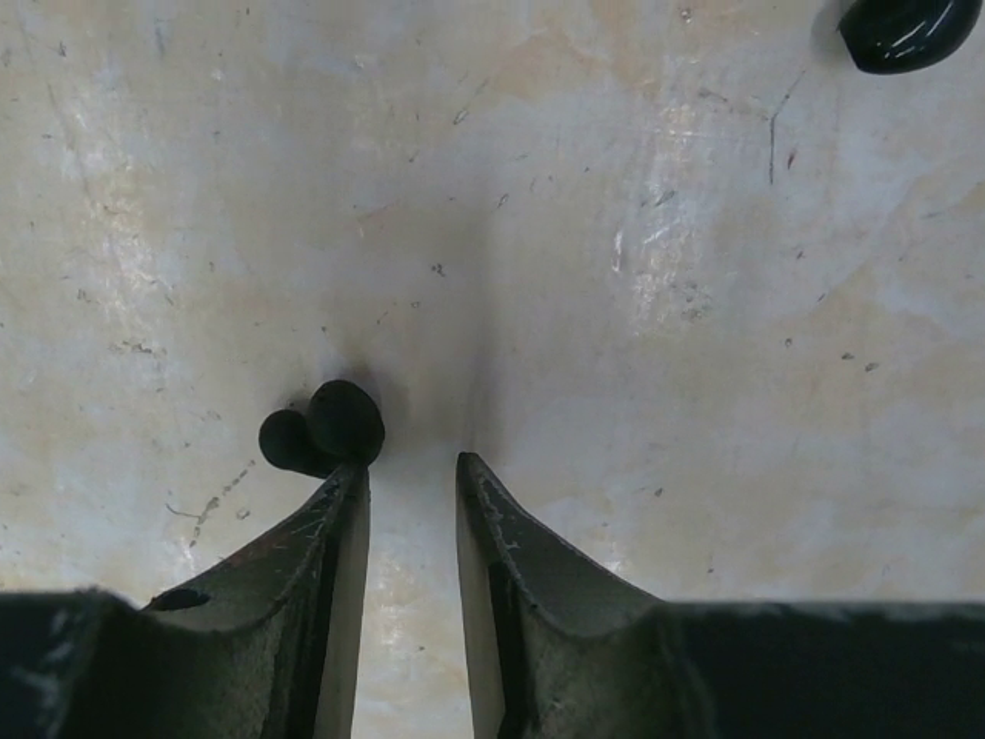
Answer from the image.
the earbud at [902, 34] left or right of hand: right
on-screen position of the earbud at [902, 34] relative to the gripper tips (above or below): above
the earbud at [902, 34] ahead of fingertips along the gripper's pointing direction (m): 0.03
